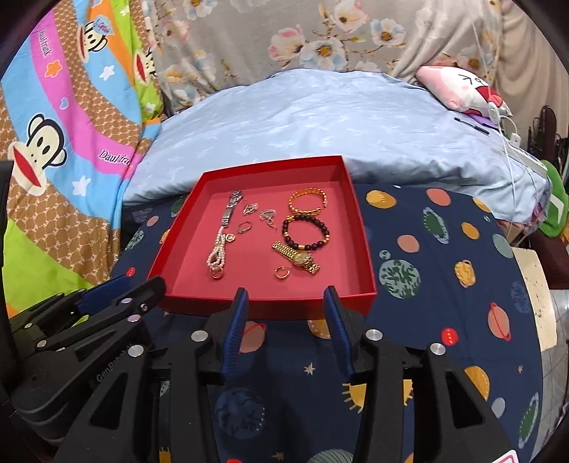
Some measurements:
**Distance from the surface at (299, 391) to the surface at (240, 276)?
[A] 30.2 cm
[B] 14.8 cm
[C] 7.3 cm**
B

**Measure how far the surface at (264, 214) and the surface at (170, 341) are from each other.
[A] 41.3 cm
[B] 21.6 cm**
B

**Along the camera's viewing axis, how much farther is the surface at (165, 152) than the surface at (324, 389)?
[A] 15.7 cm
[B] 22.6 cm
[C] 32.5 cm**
C

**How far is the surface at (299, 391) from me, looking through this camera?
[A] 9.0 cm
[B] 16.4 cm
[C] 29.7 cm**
B

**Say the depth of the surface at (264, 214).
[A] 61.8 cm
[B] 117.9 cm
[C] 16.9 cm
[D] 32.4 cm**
D

